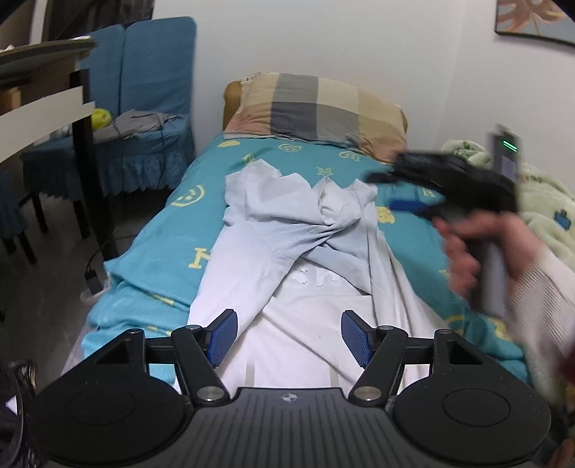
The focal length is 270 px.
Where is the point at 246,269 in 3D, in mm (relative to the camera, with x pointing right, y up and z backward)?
(-52, -21, -316)

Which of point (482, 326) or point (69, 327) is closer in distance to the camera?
point (482, 326)

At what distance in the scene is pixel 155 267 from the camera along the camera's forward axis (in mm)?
339

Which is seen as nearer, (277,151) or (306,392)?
(306,392)

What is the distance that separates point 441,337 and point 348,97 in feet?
3.655

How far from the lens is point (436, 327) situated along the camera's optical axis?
28.0 cm

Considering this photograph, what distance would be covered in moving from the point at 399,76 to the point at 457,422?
4.786 feet

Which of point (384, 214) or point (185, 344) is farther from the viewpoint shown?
point (384, 214)

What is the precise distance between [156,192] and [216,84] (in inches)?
23.14

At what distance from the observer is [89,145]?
0.534 meters

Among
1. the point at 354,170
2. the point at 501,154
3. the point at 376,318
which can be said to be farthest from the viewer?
the point at 354,170

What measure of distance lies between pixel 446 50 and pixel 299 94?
91.8 cm

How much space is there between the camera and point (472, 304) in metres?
0.217

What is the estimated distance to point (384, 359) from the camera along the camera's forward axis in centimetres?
7.6

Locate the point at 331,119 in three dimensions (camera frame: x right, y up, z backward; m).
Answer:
(0.156, 0.501, -0.923)

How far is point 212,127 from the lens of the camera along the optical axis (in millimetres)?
1197

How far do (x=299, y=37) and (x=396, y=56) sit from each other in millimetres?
488

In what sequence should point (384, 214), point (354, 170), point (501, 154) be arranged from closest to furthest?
point (501, 154)
point (384, 214)
point (354, 170)

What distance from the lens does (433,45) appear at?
0.929 metres

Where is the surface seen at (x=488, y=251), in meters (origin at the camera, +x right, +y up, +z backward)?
(0.186, 0.000, -0.202)

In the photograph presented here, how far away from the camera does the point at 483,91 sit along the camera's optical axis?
2.766 ft

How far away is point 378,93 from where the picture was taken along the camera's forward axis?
1111 millimetres

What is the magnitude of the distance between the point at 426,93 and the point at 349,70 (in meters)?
0.445
